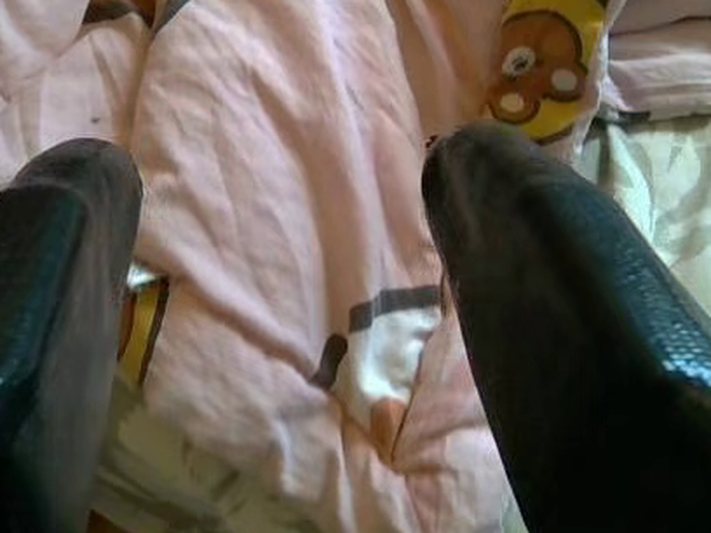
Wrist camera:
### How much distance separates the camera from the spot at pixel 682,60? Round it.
Approx. 0.36 m.

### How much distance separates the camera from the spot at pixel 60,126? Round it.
Approx. 0.30 m.

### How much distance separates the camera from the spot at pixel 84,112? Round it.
Approx. 0.30 m.

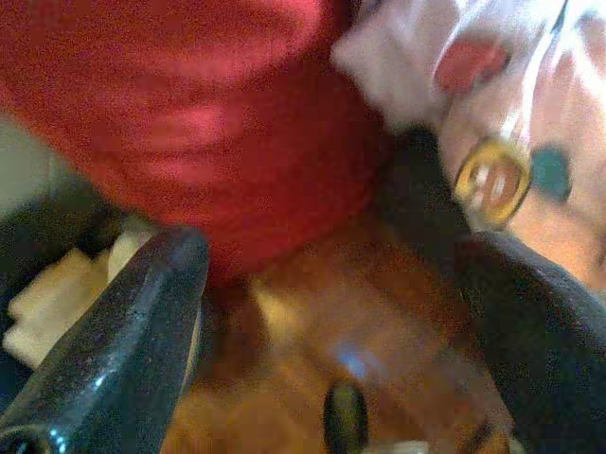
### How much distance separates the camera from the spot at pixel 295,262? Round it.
Approx. 0.74 m.

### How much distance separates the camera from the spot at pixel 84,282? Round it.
Approx. 0.52 m.

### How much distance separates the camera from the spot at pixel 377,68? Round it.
Approx. 0.31 m.

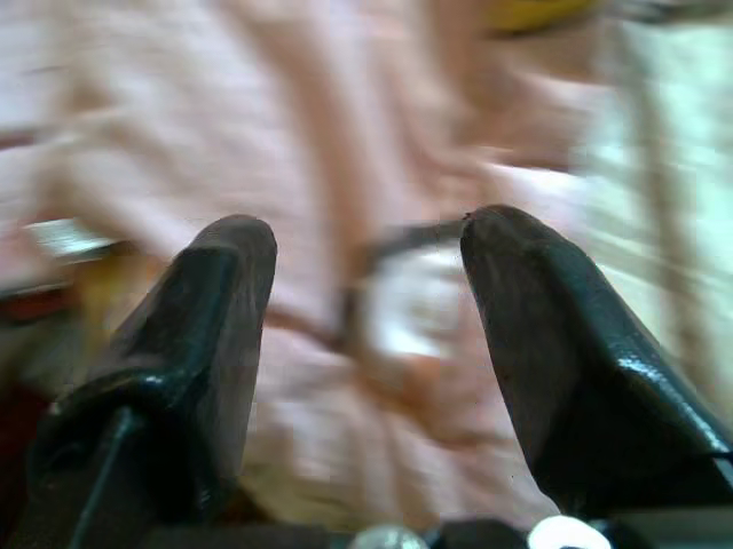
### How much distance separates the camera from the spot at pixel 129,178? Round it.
Approx. 0.14 m.

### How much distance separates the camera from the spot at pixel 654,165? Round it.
Approx. 0.18 m.

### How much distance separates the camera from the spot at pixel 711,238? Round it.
Approx. 0.17 m.

